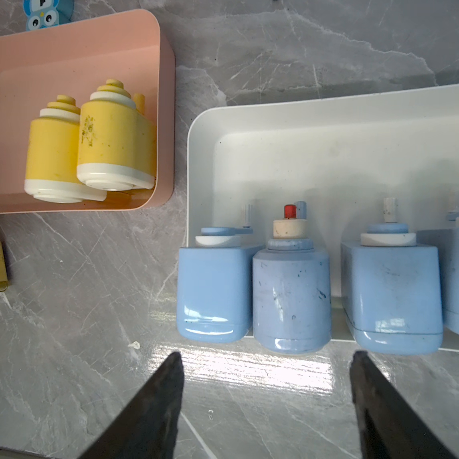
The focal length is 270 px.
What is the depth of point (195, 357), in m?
0.275
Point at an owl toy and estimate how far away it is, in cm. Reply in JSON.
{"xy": [49, 2], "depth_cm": 31.9}
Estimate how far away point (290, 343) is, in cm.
16.9
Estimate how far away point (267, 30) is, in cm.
28.4
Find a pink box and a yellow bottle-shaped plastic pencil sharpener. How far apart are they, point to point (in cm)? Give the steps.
Pink box: at (9, 73), depth ~ 34.4 cm
Yellow bottle-shaped plastic pencil sharpener: at (116, 144), depth ~ 21.6 cm
Gap across the image ~ 23.8 cm
Depth gap = 34.4 - 21.6 = 12.8 cm
Straight-line distance = sqrt(gap across the image**2 + depth gap**2) = sqrt(23.8**2 + 12.8**2) = 27.0 cm
